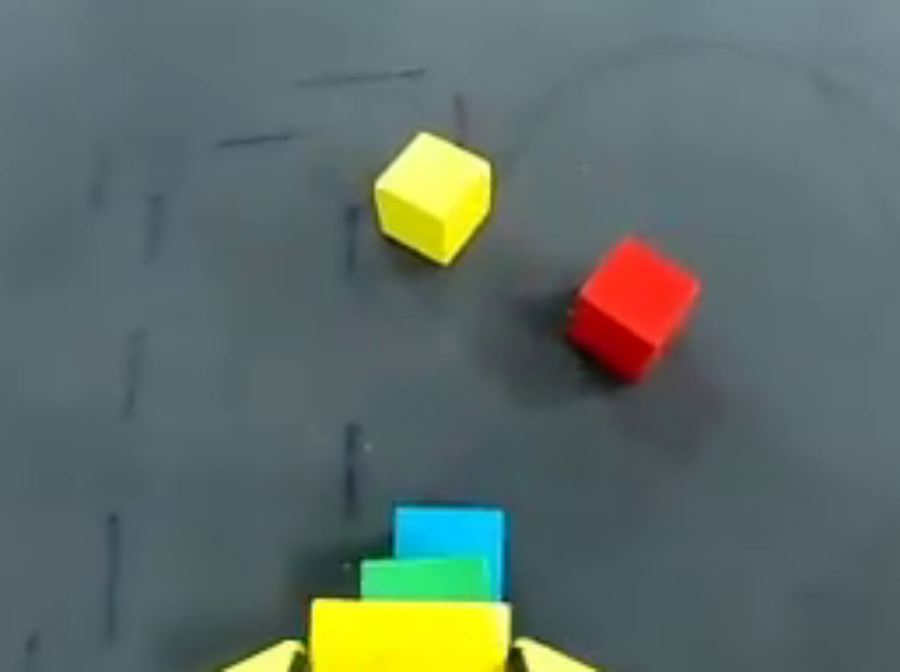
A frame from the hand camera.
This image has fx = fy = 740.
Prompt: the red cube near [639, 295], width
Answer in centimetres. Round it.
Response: Around 3 centimetres

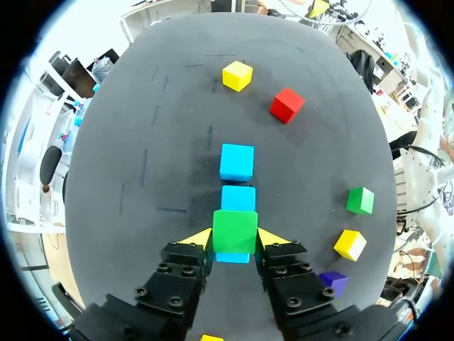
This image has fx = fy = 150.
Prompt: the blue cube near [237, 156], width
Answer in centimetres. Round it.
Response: Around 3 centimetres

